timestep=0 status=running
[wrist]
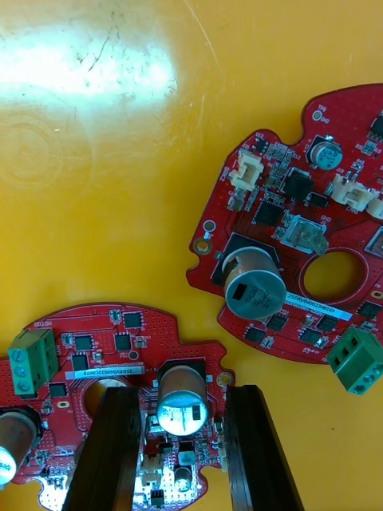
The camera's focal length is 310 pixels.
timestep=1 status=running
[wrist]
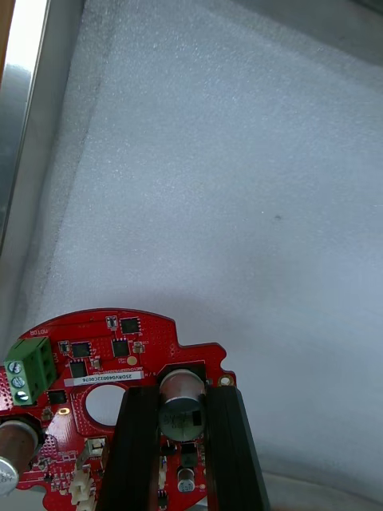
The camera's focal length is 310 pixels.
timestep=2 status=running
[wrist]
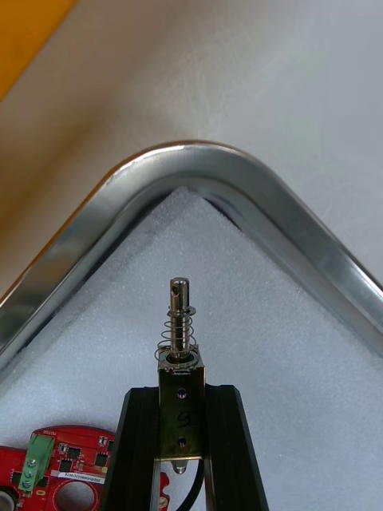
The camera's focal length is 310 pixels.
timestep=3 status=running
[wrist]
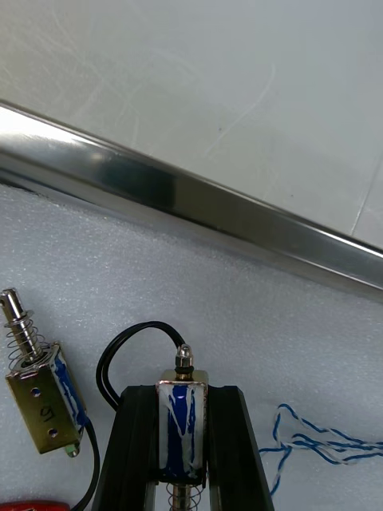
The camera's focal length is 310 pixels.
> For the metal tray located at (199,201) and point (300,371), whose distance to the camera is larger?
Point (300,371)
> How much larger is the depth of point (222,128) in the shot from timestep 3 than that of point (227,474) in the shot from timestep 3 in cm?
4.4 centimetres
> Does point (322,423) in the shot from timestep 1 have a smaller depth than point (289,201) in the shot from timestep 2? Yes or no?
No
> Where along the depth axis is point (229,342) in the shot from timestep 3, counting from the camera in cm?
12.3 centimetres
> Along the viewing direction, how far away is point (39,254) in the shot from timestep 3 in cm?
10.4 centimetres
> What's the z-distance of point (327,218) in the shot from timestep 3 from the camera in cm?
12.7 centimetres
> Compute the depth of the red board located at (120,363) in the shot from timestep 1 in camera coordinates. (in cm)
10.9 centimetres
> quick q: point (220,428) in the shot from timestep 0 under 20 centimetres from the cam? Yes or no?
Yes
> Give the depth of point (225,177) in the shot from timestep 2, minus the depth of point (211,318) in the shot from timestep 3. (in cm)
-2.1 centimetres
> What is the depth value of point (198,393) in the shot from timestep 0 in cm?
9.7 centimetres
